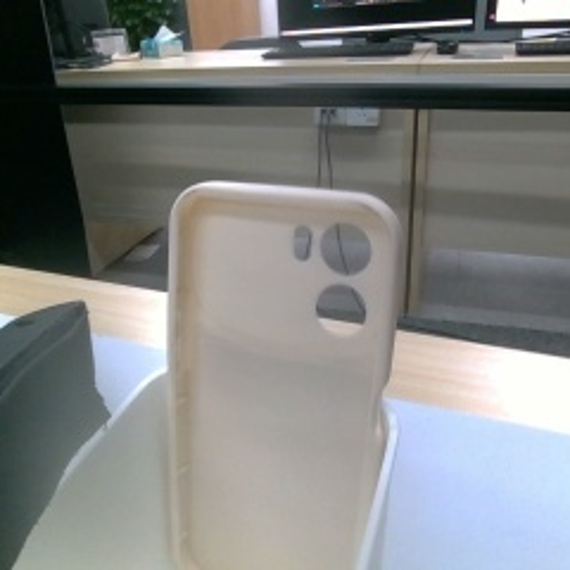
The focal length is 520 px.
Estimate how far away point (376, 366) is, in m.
0.174
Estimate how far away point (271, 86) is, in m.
1.011
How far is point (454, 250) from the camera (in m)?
1.546
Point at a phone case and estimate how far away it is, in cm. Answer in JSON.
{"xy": [281, 428], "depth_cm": 19.1}
